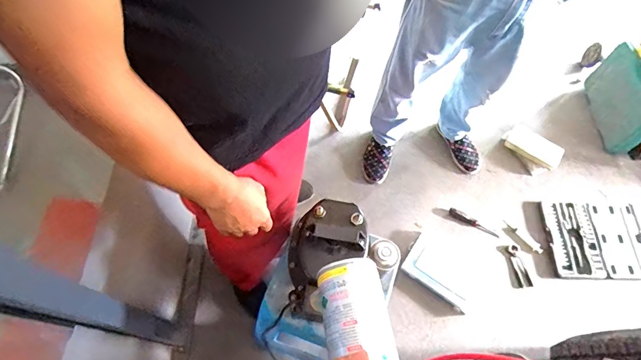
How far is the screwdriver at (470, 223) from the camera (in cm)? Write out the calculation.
Opposite edges: (448, 210), (499, 235)
Physical size parallel to the image plane ~ 21.2 cm
Apparent size = sqrt((499 - 448)**2 + (235 - 210)**2) = 57 px
Focal length ~ 400 px
Depth = focal length * physical size / apparent size = 400 * 21.2 / 57 = 148.8 cm
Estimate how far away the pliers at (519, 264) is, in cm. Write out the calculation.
Opposite edges: (512, 245), (526, 287)
Physical size parallel to the image plane ~ 16.2 cm
Apparent size = sqrt((526 - 512)**2 + (287 - 245)**2) = 44 px
Depth = focal length * physical size / apparent size = 400 * 16.2 / 44 = 147.3 cm
